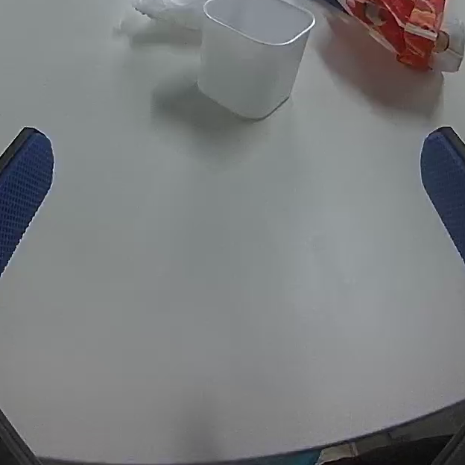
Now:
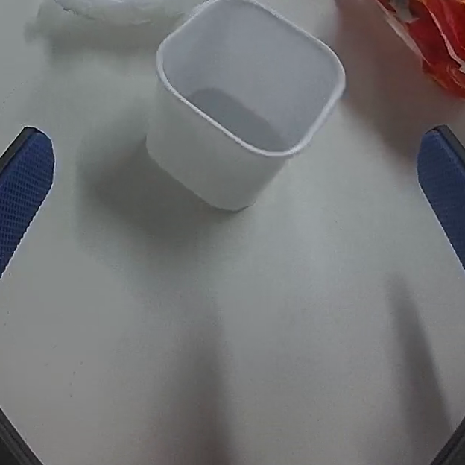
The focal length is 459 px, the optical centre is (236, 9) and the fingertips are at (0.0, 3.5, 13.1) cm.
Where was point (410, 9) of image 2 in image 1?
[380, 16]
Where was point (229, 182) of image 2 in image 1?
[251, 83]
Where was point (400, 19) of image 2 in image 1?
[375, 26]
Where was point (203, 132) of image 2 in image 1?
[233, 41]
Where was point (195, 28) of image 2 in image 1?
[226, 2]
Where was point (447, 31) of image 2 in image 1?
[395, 13]
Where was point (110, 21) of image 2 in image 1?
[173, 21]
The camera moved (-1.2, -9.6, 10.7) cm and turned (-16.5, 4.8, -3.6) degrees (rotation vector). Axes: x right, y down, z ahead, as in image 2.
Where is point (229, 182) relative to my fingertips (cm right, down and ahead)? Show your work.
Same point in image 1: (251, 83)
Lens distortion: small
With the camera's turn undone = (251, 83) rotated by (16.5, -4.8, 3.6) degrees = (212, -51)
Shift in y = -51 - 182 = -233 px
Pixels from centre = -51 - 9 = -60 px
Depth = (focal length * move down - pixels from centre * move ahead) / shift = (459 * (-9.6) - (-60) * 10.7) / (-233) = (-4406.4 - (-642)) / (-233) = -3764.4 / (-233) = 16.2 cm
Right of the camera ~ -0.3 cm
Down from the camera ~ 6.4 cm
Offset = (right, down, depth) - fingertips = (-0.3, 6.4, 16.2) - (0.0, 3.5, 13.1) = (-0.3, 2.9, 3.1) cm
Would closing now pinch that exact spot? no
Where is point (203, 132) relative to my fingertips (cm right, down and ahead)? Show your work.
Same point in image 1: (233, 41)
Lens distortion: small
With the camera's turn undone = (233, 41) rotated by (16.5, -4.8, 3.6) degrees = (196, -95)
Shift in y = -95 - 132 = -227 px
Pixels from centre = -95 - 9 = -104 px
Depth = (focal length * move down - pixels from centre * move ahead) / shift = (459 * (-9.6) - (-104) * 10.7) / (-227) = (-4406.4 - (-1112.8)) / (-227) = -3293.6 / (-227) = 14.5 cm
Right of the camera = (x - centre x) * depth / focal length = (203 - 236) * 14.5 / 459 = -1.0 cm
Down from the camera = (y - centre y) * depth / focal length = (132 - 9) * 14.5 / 459 = 3.9 cm
Offset = (right, down, depth) - fingertips = (-1.0, 3.9, 14.5) - (0.0, 3.5, 13.1) = (-1.0, 0.4, 1.4) cm
Would closing now pinch that exact spot? maybe
